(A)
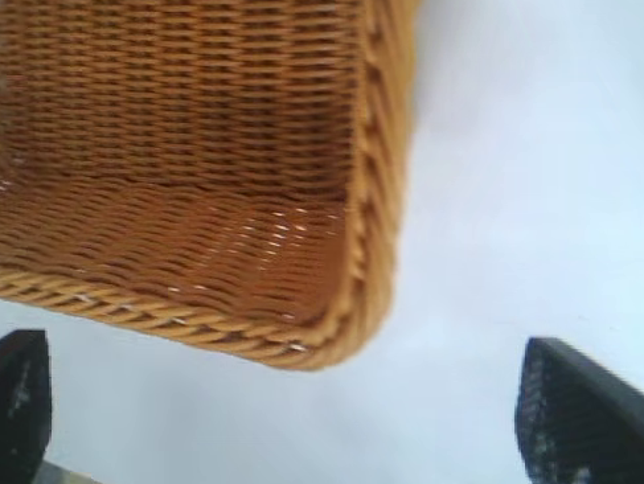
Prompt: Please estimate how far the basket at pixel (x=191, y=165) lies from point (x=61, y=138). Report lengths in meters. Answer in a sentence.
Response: That's roughly 0.081 m.

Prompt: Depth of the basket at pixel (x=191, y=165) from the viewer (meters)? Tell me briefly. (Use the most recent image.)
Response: Somewhere near 0.313 m.

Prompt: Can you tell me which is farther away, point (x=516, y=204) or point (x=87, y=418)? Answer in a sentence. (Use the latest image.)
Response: Point (x=87, y=418) is farther.

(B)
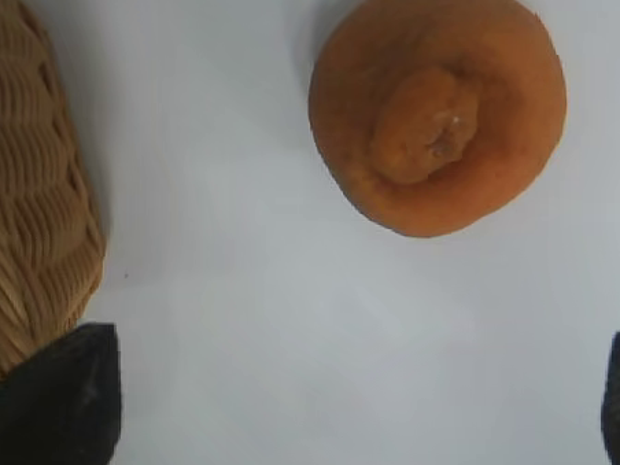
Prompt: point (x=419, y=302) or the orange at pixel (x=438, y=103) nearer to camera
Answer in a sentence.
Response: The nearer one is the orange at pixel (x=438, y=103).

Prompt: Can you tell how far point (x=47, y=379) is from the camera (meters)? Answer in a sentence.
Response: Point (x=47, y=379) sits about 0.101 m away.

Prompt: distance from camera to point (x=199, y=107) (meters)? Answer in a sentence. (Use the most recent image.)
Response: It's roughly 0.273 m from the lens.

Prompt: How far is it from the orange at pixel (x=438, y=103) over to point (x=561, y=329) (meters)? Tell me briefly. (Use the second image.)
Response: Straight line: 0.118 m.

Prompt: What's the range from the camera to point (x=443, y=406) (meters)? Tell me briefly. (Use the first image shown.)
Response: About 0.298 m from the camera.

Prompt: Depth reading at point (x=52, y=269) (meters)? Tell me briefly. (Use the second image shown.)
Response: Close to 0.244 m.

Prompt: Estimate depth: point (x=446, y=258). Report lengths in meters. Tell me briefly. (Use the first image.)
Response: Looks like 0.278 m.

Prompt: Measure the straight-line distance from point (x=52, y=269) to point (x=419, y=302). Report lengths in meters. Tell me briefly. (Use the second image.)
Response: roughly 0.132 m

